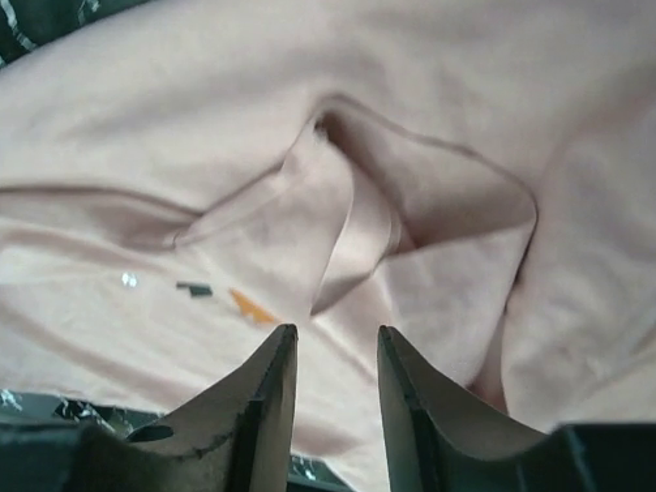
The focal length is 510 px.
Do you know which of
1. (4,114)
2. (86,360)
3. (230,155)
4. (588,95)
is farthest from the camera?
(86,360)

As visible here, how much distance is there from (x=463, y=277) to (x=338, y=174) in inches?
2.48

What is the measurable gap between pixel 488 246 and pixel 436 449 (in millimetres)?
121

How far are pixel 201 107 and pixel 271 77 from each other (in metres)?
0.035

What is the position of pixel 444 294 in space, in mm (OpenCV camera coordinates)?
(42, 18, 184)

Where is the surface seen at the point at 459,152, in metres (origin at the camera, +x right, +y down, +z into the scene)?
(0.048, -0.034, 0.186)

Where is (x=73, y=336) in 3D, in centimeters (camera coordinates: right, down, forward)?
(-20.2, 7.2, 40.6)

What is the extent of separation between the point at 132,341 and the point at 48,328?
8.8 cm

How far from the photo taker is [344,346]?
0.767ft

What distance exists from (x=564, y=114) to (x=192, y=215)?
17.0 centimetres

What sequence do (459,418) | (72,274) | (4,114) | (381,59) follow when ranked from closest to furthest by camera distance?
(459,418)
(381,59)
(4,114)
(72,274)

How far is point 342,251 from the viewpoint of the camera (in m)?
0.208

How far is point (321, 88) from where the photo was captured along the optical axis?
7.55 inches

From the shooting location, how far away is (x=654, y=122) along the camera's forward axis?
0.143 meters

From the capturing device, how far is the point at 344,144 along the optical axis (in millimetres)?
197

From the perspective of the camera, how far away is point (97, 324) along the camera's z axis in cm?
38.0

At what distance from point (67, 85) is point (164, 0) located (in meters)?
0.067

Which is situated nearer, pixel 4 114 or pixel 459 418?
pixel 459 418

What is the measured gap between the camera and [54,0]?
220 millimetres

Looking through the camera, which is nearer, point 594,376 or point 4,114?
point 594,376

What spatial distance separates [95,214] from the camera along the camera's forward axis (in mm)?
263

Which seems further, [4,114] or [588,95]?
[4,114]

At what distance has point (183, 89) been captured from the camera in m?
0.211
